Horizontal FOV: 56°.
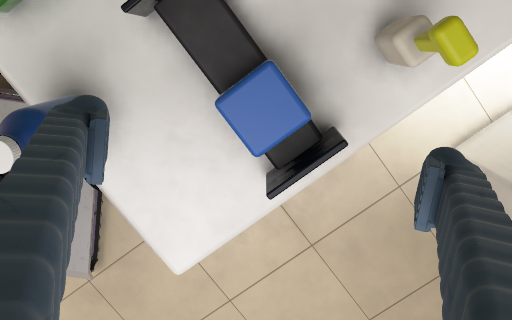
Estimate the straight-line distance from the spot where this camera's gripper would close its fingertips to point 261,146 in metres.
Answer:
0.294

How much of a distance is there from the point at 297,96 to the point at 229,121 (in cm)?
8.8

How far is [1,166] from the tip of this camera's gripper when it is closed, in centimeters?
30.5

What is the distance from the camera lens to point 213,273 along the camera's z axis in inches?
65.59

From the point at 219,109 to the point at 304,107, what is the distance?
10.3 centimetres

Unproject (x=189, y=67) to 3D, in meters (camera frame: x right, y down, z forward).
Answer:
(-0.091, -0.127, 0.664)

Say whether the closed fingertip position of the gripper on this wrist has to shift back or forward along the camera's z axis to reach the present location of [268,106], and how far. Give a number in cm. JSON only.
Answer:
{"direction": "forward", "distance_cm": 28.2}

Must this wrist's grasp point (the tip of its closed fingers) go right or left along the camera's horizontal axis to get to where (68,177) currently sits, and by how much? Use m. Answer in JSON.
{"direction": "left", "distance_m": 0.071}

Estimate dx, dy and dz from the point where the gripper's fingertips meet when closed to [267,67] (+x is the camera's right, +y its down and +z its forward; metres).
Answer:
(0.009, -0.109, 0.271)

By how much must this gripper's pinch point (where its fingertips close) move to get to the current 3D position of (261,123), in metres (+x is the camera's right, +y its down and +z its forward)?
(0.002, -0.043, 0.287)

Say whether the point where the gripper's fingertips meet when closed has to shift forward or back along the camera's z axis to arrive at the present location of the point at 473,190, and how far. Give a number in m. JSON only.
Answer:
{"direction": "back", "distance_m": 0.075}

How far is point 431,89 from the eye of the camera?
2.183ft

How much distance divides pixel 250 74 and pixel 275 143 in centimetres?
8.9

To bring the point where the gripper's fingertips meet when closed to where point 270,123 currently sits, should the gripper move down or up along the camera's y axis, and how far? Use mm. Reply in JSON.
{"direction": "up", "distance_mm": 43}

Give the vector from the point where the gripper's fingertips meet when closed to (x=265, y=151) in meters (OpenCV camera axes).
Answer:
(0.007, -0.009, 0.298)

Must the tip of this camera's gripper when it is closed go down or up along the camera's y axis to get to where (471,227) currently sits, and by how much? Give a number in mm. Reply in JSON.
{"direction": "down", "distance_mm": 26}

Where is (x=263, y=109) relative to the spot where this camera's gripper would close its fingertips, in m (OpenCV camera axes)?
(0.004, -0.060, 0.282)

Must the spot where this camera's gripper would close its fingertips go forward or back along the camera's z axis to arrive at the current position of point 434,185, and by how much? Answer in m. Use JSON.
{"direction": "back", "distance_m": 0.042}

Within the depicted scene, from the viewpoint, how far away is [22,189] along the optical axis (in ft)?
0.487

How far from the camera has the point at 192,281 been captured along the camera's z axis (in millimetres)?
1675
